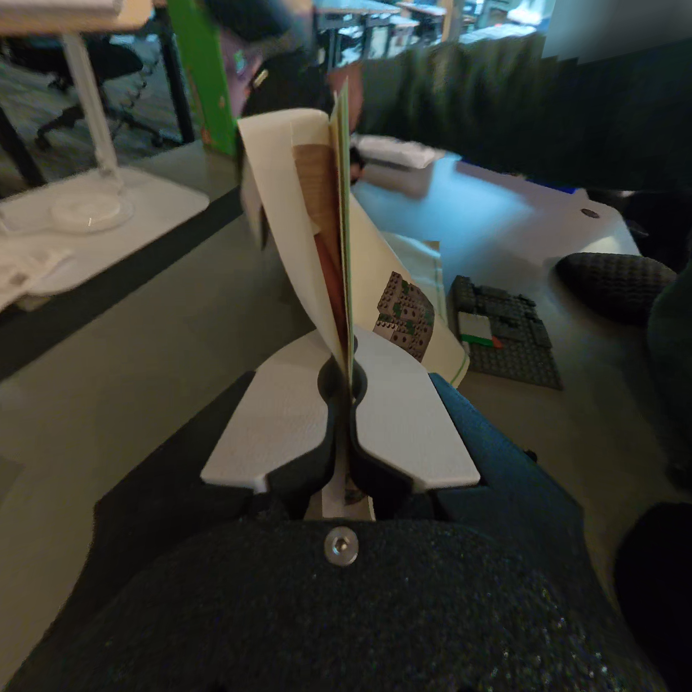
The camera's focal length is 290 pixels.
Q1. Quick one: depth of the green set box at pixel (202,75)?
A1. That's 41 centimetres.

Q2. Please identify which of the dark grey Lego baseplate at pixel (505,333) and the instruction booklet at pixel (284,209) is nearest the camera.
A2. The instruction booklet.

Q3. What is the Euclidean distance between the dark grey Lego baseplate at pixel (505,333) and the instruction booklet at pixel (284,209)?
A3. Best guess: 29 centimetres.

Q4. Which object lies further away from the lens, the spot at (134,81) or the spot at (163,294)?
A4. The spot at (134,81) lies farther out.

Q5. How far is the spot at (134,81) located from the green set box at pixel (202,75)?
A5. It comes to 346 centimetres.

Q6. How far away from the viewer does the spot at (546,411) sit?
A6. Looks like 26 centimetres.

